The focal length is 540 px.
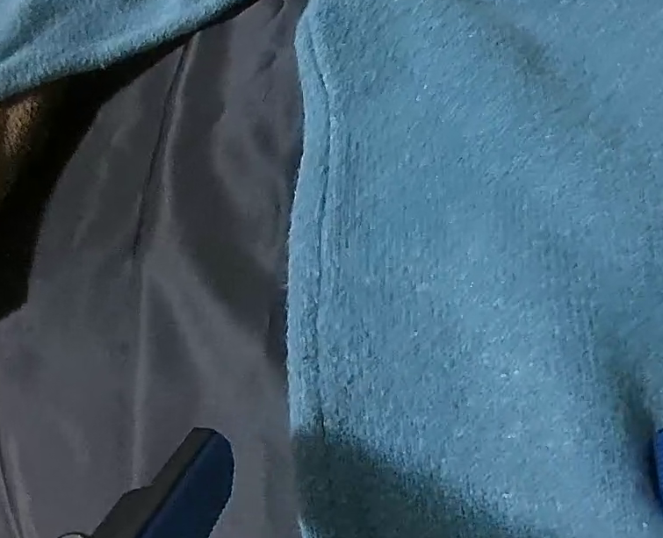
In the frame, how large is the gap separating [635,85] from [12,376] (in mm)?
266

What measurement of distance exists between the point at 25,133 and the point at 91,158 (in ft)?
0.130

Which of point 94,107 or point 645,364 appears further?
point 94,107

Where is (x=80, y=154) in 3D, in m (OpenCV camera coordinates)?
(-0.122, -0.054, 0.236)

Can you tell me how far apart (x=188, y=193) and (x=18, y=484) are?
147mm

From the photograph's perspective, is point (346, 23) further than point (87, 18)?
No

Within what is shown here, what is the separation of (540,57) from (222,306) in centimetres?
12.4

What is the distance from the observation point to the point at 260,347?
0.162 m

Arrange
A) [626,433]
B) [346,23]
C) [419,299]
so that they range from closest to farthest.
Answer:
[626,433] < [419,299] < [346,23]

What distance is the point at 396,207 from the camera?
0.465 ft

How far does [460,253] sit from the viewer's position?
0.434 feet

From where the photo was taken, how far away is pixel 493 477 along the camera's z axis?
113 millimetres

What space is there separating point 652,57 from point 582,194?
5.5 centimetres

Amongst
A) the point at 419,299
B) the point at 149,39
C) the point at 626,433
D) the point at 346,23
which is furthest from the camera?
the point at 149,39

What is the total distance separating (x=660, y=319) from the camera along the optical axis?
4.34 inches

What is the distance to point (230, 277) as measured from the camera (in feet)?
0.570

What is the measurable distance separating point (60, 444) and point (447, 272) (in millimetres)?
165

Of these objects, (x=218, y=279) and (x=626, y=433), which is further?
(x=218, y=279)

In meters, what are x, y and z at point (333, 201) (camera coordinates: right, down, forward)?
(0.000, -0.018, 0.145)

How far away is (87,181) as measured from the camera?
227 millimetres

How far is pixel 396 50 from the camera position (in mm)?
157

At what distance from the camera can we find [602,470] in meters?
0.102

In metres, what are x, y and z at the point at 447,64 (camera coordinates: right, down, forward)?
(0.032, -0.060, 0.149)
